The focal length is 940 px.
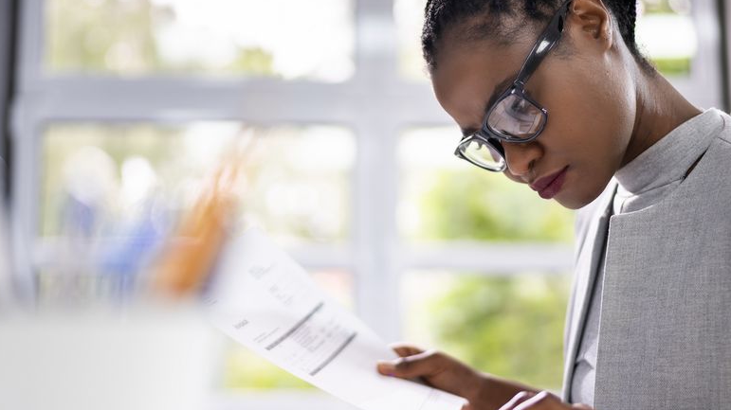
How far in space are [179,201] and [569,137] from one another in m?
0.78

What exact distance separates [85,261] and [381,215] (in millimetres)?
2410

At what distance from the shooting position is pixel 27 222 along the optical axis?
8.76ft

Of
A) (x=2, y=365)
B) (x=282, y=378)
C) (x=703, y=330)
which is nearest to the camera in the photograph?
(x=2, y=365)

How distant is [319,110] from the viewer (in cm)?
276

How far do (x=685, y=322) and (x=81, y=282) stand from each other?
0.73 m

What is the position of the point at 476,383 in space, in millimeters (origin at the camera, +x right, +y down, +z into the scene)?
(138, 223, 1165)

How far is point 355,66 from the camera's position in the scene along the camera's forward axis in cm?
281

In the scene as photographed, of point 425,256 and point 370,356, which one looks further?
point 425,256

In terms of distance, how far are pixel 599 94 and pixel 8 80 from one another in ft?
7.21

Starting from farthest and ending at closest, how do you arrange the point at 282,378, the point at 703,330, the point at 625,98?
the point at 282,378, the point at 625,98, the point at 703,330

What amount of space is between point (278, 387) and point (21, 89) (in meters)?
1.15

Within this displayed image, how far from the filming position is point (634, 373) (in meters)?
0.95

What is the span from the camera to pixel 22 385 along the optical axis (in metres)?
0.32

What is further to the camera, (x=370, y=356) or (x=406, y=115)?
(x=406, y=115)

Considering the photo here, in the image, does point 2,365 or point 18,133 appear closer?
point 2,365

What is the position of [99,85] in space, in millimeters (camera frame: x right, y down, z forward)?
(-785, -352, 2750)

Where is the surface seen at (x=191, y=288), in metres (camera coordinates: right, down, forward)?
(-0.06, 0.03, 0.33)

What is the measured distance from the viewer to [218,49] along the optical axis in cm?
282

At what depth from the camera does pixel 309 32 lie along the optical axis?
2.85 m

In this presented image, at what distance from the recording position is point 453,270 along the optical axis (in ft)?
9.02

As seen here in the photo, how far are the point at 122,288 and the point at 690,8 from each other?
297 centimetres

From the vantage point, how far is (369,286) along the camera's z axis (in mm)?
2701
